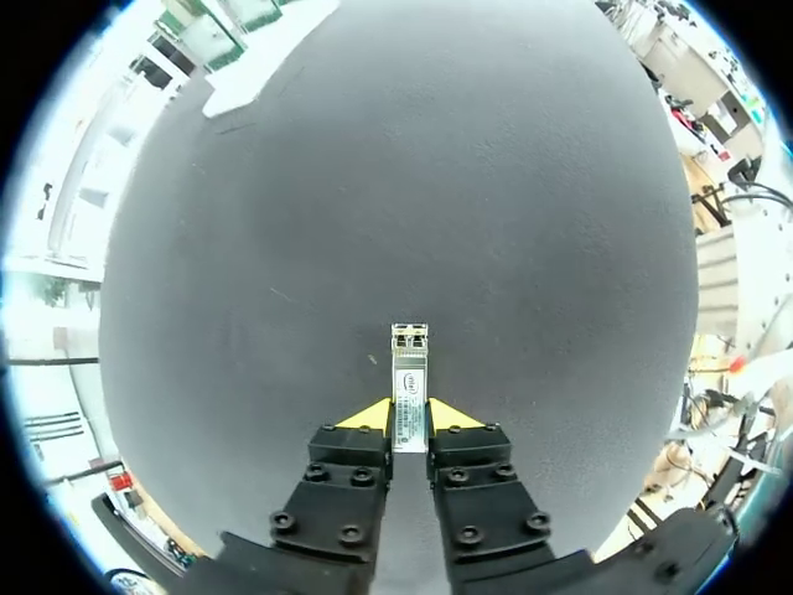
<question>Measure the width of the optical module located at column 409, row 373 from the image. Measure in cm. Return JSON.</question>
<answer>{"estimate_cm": 1.4}</answer>
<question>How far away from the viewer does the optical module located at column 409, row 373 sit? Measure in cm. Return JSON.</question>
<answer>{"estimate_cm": 10.4}</answer>
